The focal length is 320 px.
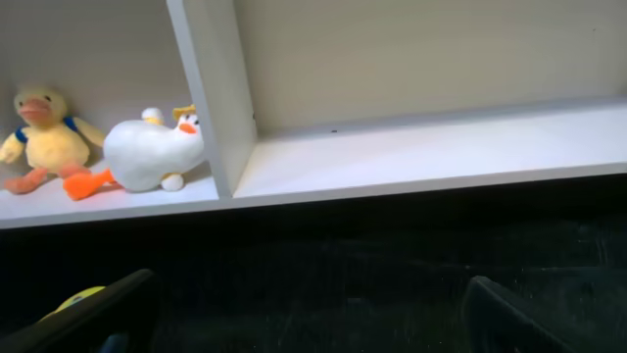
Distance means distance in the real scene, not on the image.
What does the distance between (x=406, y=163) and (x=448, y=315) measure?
15.1 centimetres

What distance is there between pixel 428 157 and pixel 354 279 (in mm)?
153

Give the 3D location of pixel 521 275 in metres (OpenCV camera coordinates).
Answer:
(0.199, 0.091, 0.302)

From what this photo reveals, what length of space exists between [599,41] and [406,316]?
17.95 inches

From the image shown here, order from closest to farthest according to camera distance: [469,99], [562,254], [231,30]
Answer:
[562,254] → [231,30] → [469,99]

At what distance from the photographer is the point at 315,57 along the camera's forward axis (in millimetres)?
435

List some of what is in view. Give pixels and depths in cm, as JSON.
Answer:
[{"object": "shelf divider", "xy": [211, 98], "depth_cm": 28.4}, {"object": "white goose", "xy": [148, 155], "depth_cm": 32.5}, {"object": "yellow duck", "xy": [42, 132], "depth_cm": 39.5}]

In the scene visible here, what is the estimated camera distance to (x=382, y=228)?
1.277 feet

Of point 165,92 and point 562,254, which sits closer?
point 562,254

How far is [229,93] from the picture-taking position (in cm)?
34.5

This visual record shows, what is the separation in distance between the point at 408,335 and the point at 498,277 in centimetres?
11.3

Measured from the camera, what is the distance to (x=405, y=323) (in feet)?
0.89

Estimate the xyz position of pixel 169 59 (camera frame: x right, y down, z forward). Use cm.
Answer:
(-18.5, -15.6, 41.5)

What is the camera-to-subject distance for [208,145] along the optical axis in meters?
0.29

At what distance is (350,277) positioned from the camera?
1.071 ft

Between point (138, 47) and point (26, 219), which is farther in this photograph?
point (138, 47)

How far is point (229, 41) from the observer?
1.201 ft

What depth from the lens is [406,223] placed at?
0.39 metres
